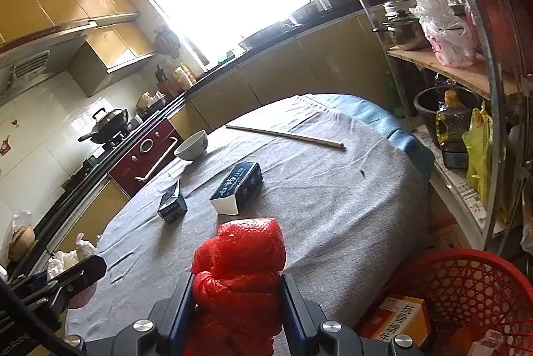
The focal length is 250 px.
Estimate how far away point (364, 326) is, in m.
0.203
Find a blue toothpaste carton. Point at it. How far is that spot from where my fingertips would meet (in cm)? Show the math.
Where the fingertips would meet: pixel (236, 281), depth ≈ 12.9 cm
Blue toothpaste carton: pixel (244, 178), depth ≈ 38.6 cm
Ahead = object depth - fingertip depth = 38.6 - 12.9 = 25.7 cm
Right of the fingertips ≈ 1.6 cm
Down from the fingertips ≈ -9.0 cm
Straight-line distance = sqrt(ahead^2 + right^2 + down^2) = sqrt(25.7^2 + 1.6^2 + (-9.0)^2) = 27.3 cm
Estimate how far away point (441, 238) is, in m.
0.320
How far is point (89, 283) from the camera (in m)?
0.157
